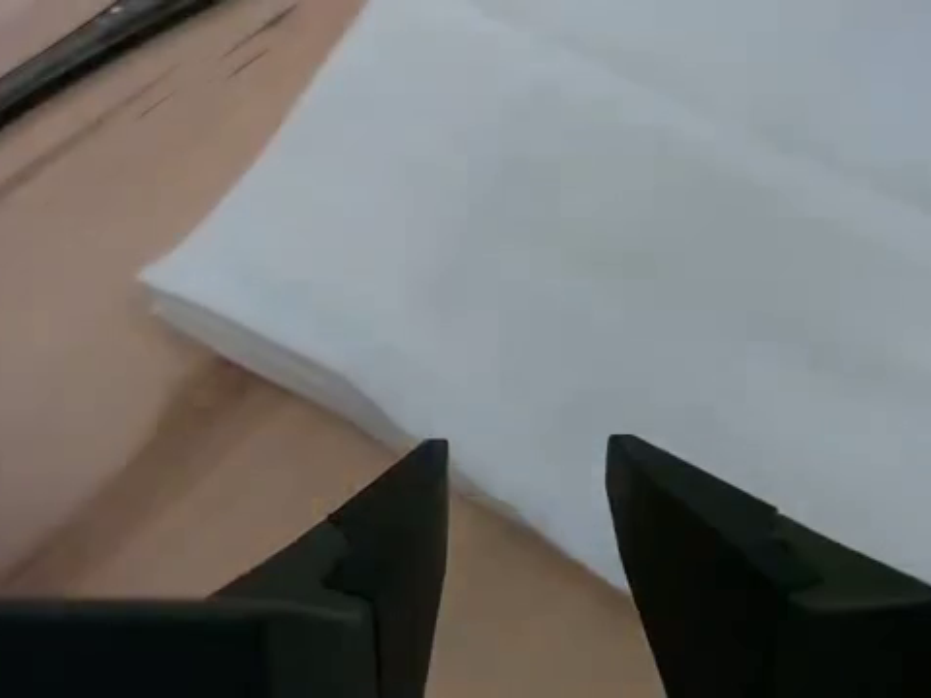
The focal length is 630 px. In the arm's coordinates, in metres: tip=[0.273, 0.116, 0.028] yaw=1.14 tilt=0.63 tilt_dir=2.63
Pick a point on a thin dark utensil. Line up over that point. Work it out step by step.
Thin dark utensil: pixel (4, 107)
Where the gripper would land: (506, 482)
Error right in the image ~ -0.135 m
Error up in the image ~ 0.100 m
Image right, in the arm's axes = (cos(yaw), sin(yaw)) = (cos(1.14), sin(1.14)) = (0.418, 0.909)
Image up, in the arm's axes = (-sin(yaw), cos(yaw)) = (-0.909, 0.418)
Move = error right * image right + error up * image up = -0.135 * (0.418, 0.909) + 0.100 * (-0.909, 0.418) = (-0.147, -0.081) m
Target = tip + move = (0.273, 0.116) + (-0.147, -0.081) = (0.126, 0.035) m
Length of the move = sqrt((-0.147)**2 + (-0.081)**2) = 0.168 m
Lined up before the move (within 0.02 m)? 0.168 >= 0.02, so no
